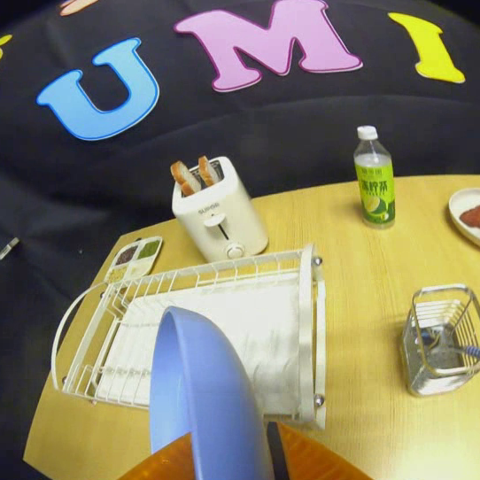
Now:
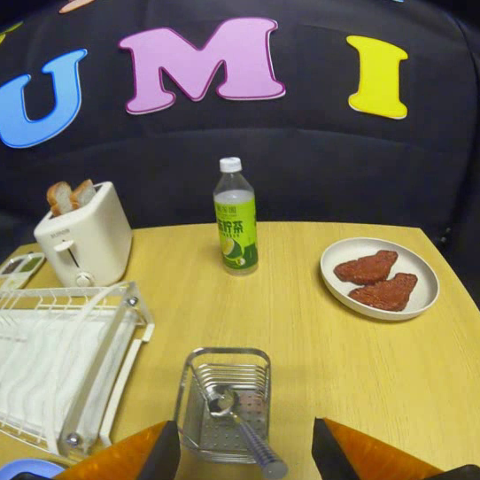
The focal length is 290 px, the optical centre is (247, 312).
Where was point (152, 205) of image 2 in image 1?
[259, 176]
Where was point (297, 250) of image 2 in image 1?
[420, 203]
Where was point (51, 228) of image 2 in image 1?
[198, 205]
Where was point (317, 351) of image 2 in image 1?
[475, 290]
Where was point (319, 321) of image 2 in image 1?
[466, 263]
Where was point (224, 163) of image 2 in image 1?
[362, 131]
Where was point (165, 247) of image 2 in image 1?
[294, 212]
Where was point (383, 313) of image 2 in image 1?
out of view
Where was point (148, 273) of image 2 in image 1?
[290, 238]
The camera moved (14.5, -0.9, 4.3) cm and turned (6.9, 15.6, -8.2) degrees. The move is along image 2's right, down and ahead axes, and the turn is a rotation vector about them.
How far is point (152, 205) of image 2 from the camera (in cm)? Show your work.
Match in image 1: (259, 176)
Lens distortion: too large to triangulate
Estimated depth ≈ 69.0 cm
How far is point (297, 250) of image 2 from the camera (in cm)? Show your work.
Match in image 1: (420, 203)
Lens distortion: too large to triangulate
Estimated depth ≈ 55.2 cm
